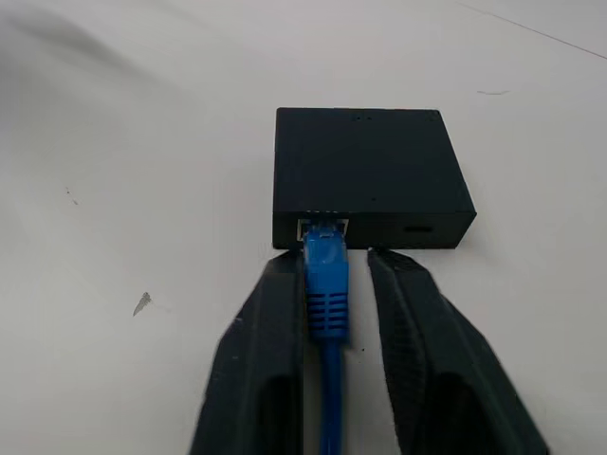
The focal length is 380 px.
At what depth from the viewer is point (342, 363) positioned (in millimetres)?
96

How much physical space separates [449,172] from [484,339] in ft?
0.193

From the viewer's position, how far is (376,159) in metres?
0.106

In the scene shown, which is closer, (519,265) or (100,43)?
(519,265)

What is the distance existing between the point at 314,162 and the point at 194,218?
4.6cm

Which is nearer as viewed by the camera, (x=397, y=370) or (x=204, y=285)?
(x=397, y=370)

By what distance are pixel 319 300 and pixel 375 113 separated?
0.199 ft

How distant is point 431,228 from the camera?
0.109 meters

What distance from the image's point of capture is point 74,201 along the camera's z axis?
12.7cm

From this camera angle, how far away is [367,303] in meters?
0.107

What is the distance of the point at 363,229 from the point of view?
105 millimetres

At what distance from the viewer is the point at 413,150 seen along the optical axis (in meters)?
0.109

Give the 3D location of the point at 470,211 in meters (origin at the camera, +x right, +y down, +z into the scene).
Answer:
(0.049, -0.004, 0.105)

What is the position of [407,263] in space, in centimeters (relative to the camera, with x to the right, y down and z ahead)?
(2.5, 0.9, 8.7)

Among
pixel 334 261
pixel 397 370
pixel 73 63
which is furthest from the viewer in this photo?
pixel 73 63

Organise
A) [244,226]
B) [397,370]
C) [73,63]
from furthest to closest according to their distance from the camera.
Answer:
[73,63] → [244,226] → [397,370]

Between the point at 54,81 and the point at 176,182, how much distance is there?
9.0cm

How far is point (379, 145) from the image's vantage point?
10.9cm

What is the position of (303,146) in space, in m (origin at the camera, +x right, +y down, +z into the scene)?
(0.002, -0.023, 0.107)

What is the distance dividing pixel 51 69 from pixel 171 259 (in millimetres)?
126

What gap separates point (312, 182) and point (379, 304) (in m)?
0.036

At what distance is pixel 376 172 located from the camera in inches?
4.08

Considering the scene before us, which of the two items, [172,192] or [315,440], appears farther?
[172,192]
